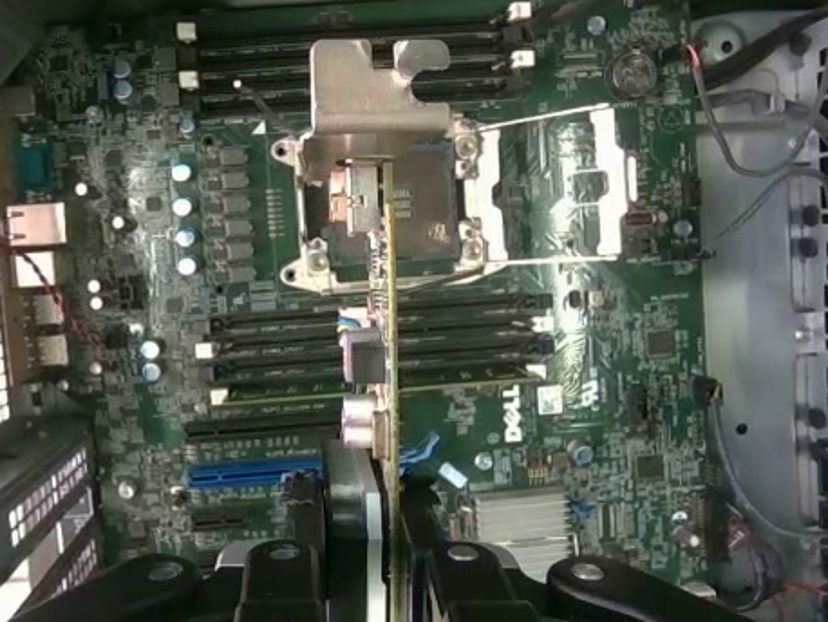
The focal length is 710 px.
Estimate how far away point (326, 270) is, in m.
0.318
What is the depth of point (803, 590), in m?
0.337
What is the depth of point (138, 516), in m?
0.327
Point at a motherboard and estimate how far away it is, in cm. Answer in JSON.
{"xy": [214, 268], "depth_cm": 32.0}
